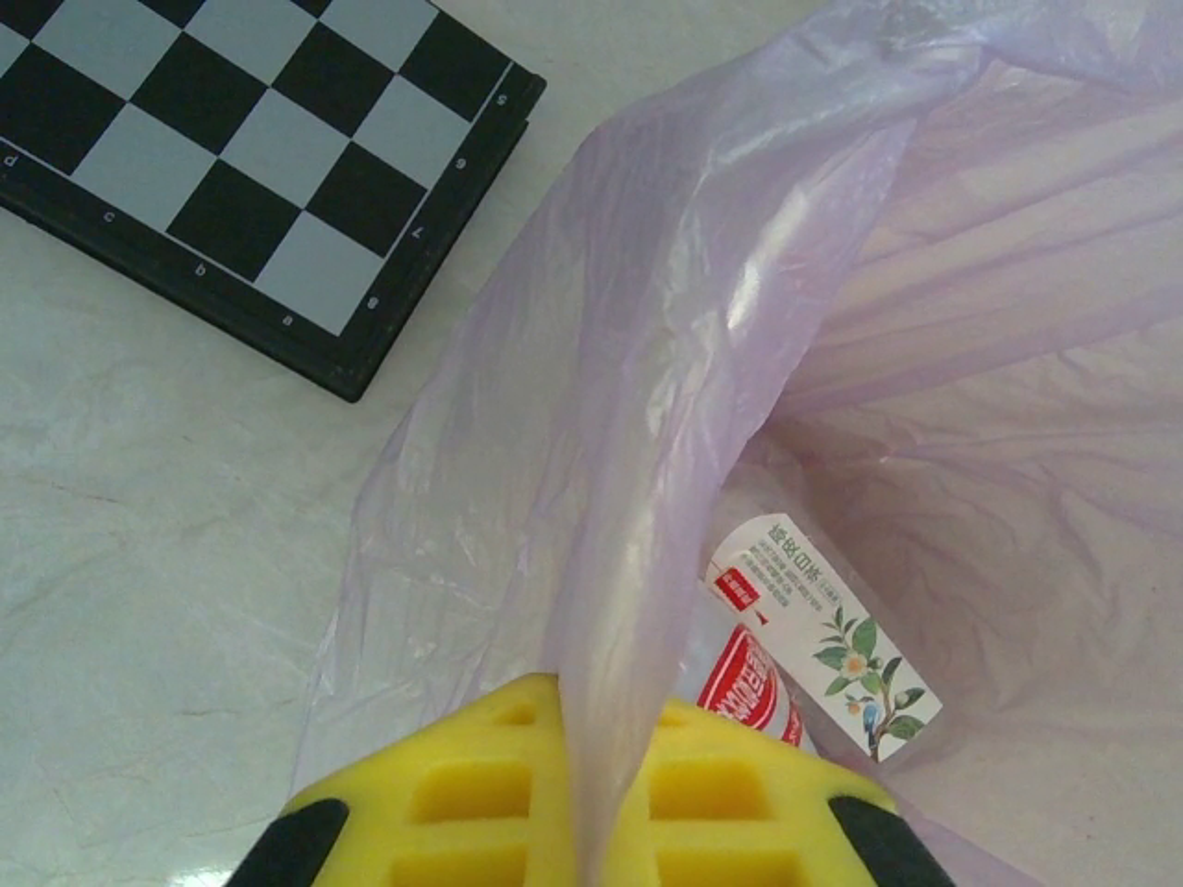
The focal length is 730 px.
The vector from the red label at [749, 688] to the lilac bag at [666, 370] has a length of 221 mm.
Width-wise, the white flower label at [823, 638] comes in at 43 mm.
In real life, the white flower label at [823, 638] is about 116 mm long.
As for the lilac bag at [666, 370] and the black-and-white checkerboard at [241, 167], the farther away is the black-and-white checkerboard.
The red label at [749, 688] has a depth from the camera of 272 mm.
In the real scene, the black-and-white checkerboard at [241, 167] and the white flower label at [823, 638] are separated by 316 mm, point to point.
